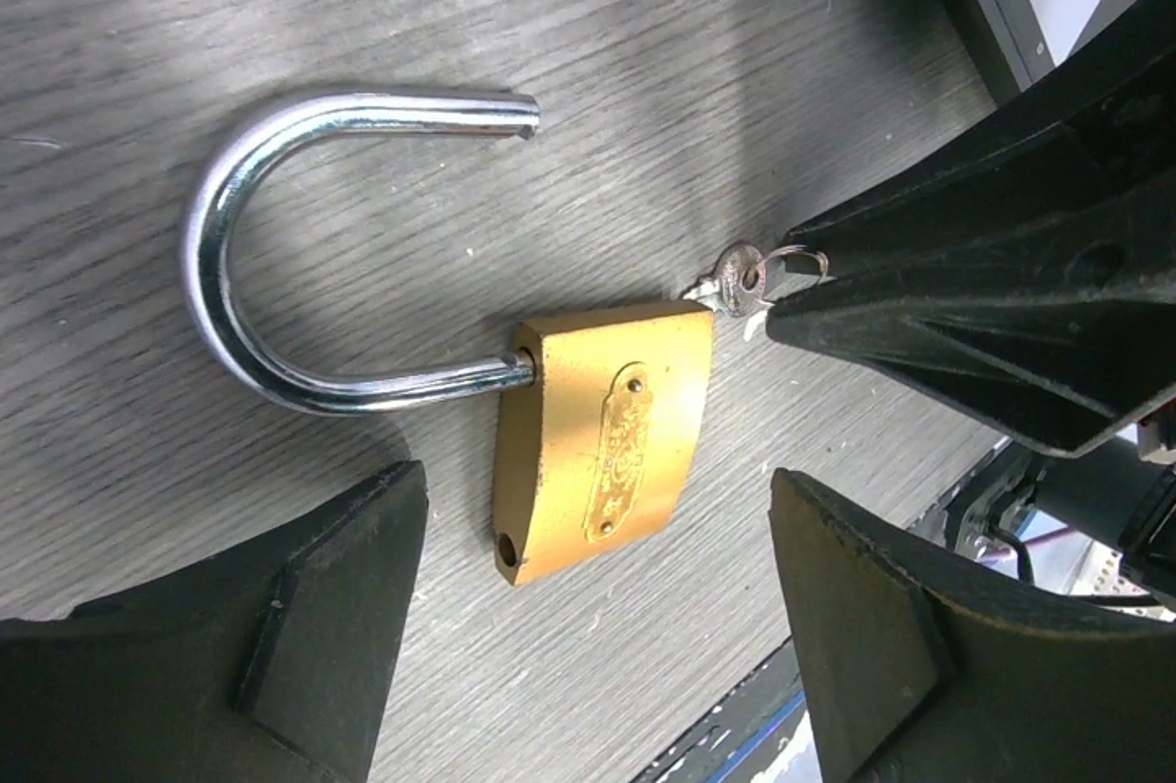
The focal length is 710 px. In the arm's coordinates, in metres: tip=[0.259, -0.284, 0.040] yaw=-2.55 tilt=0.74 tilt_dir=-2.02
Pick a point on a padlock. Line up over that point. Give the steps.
Padlock: at (601, 373)
Going straight down, the gripper lands at: (567, 458)
Offset right in the image ≈ 0.010 m
Offset up in the image ≈ 0.019 m
Image right, in the arm's axes = (cos(yaw), sin(yaw)) = (cos(-2.55), sin(-2.55)) = (-0.830, -0.558)
Image up, in the arm's axes = (-sin(yaw), cos(yaw)) = (0.558, -0.830)
Move = offset right × image right + offset up × image up = 0.010 × (-0.830, -0.558) + 0.019 × (0.558, -0.830) = (0.002, -0.021) m
Goal = tip + move = (0.259, -0.284) + (0.002, -0.021) = (0.261, -0.305) m
Distance to move = √(0.002² + (-0.021)²) = 0.021 m
Lined up already (within 0.02 m)? 0.021 ≥ 0.02, so no
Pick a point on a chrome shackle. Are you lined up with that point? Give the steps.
Chrome shackle: at (331, 113)
Going straight down, the gripper lands at: (567, 458)
Offset right in the image ≈ -0.034 m
Offset up in the image ≈ 0.073 m
Image right, in the arm's axes = (cos(yaw), sin(yaw)) = (cos(-2.55), sin(-2.55)) = (-0.830, -0.558)
Image up, in the arm's axes = (-sin(yaw), cos(yaw)) = (0.558, -0.830)
Move = offset right × image right + offset up × image up = -0.034 × (-0.830, -0.558) + 0.073 × (0.558, -0.830) = (0.069, -0.042) m
Goal = tip + move = (0.259, -0.284) + (0.069, -0.042) = (0.328, -0.326) m
Distance to move = √(0.069² + (-0.042)²) = 0.081 m
Lined up (within 0.02 m)? 0.081 ≥ 0.02, so no
